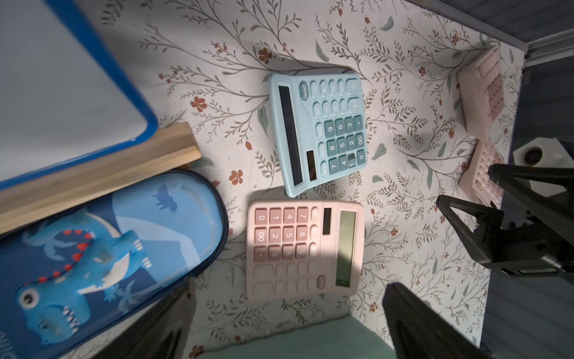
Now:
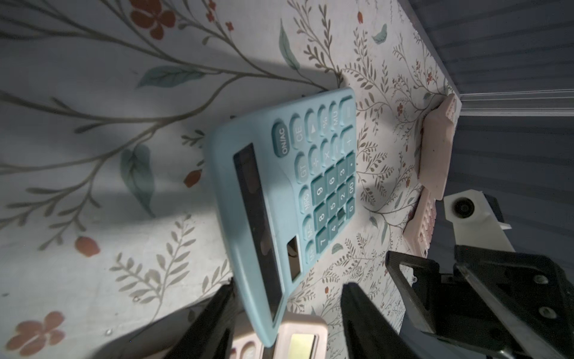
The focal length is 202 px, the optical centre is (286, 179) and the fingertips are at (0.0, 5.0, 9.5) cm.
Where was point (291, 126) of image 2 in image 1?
[310, 85]
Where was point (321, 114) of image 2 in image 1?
[331, 84]
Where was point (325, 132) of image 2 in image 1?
[334, 94]
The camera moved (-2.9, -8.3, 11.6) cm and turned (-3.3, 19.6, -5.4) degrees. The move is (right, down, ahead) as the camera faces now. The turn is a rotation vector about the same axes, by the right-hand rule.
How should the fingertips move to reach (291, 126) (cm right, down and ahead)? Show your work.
Same point in image 1: (310, 85)
Lens distortion: small, but non-square pixels can throw off triangulation
Estimated depth ≈ 10.0 cm
Right of the camera = (x - centre x) × depth / focal length = (291 - 286) × 10.0 / 202 = 0.2 cm
Down from the camera = (y - centre y) × depth / focal length = (126 - 179) × 10.0 / 202 = -2.6 cm
Offset = (right, down, depth) - fingertips = (0.2, -2.6, 10.0) - (0.0, 5.0, 9.5) = (0.2, -7.6, 0.5) cm
Between the fingers? no
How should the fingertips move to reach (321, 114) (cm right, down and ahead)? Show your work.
Same point in image 1: (331, 84)
Lens distortion: small, but non-square pixels can throw off triangulation
Estimated depth ≈ 11.9 cm
Right of the camera ≈ 2.1 cm
Down from the camera ≈ -3.6 cm
Offset = (right, down, depth) - fingertips = (2.1, -3.6, 11.9) - (0.0, 5.0, 9.5) = (2.1, -8.6, 2.4) cm
Between the fingers? no
